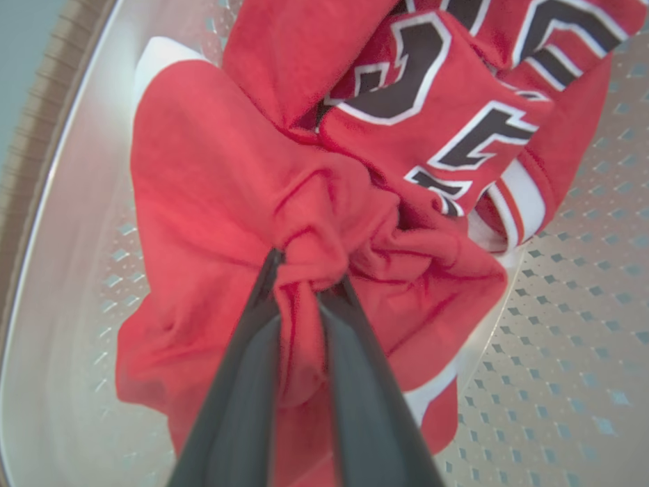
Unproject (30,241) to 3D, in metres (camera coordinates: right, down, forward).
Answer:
(-0.114, -0.001, 0.124)

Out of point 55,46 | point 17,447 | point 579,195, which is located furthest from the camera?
point 579,195

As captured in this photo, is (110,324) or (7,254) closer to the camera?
(7,254)

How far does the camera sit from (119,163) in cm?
14.9

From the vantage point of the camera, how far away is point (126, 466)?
0.155 meters

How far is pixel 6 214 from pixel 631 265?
23.4 cm

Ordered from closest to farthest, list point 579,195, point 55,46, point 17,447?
1. point 55,46
2. point 17,447
3. point 579,195

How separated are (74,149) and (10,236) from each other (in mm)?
40

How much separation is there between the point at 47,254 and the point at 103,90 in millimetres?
72

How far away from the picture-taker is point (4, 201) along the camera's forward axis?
11.1 cm

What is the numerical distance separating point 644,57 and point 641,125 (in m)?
0.025

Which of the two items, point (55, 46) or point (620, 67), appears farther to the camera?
point (620, 67)

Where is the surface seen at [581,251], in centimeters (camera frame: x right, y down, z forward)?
(11.7, 0.4, 15.5)

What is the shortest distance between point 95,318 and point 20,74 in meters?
0.250

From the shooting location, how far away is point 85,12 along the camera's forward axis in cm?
11.0

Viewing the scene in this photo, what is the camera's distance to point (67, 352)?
0.155 meters

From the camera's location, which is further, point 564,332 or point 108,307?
point 108,307

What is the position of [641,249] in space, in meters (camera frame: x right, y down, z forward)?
(0.121, 0.002, 0.129)

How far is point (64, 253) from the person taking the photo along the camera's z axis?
141 millimetres

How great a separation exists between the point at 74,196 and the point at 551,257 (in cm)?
22.4

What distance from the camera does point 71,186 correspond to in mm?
133

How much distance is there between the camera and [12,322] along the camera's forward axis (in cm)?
12.6

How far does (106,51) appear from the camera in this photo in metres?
0.123
